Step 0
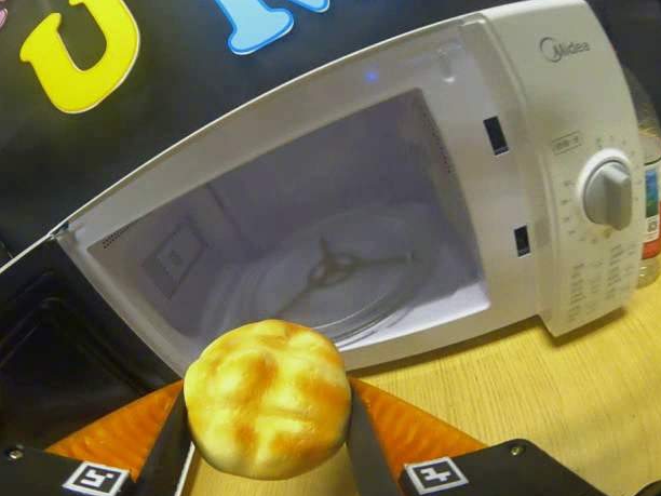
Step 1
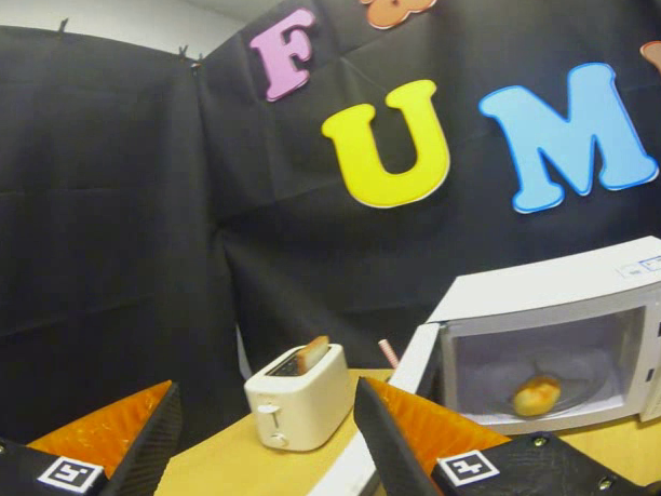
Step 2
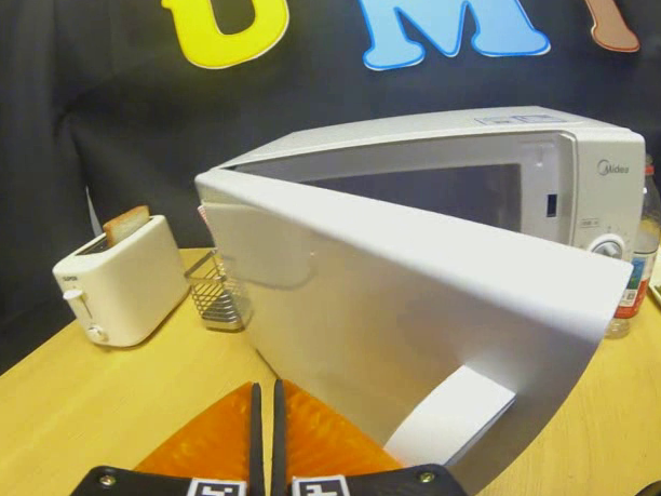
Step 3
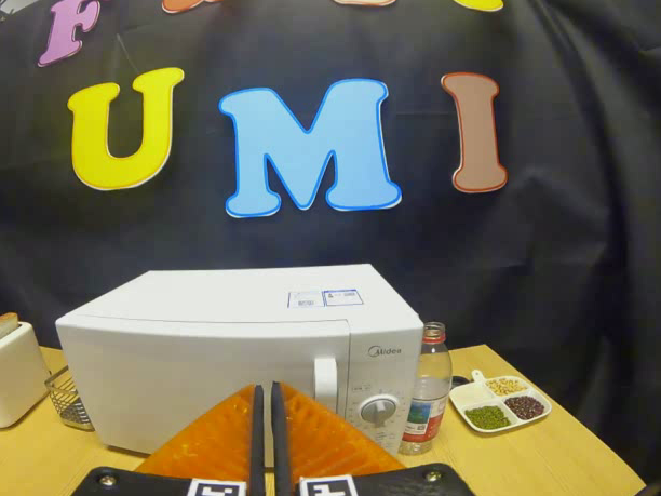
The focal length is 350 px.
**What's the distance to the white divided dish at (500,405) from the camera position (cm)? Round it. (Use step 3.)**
44 cm.

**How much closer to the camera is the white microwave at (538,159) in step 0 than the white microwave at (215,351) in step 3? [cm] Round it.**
15 cm.

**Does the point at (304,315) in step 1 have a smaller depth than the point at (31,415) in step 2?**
Nope.

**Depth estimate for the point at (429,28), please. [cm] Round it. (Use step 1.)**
69 cm.

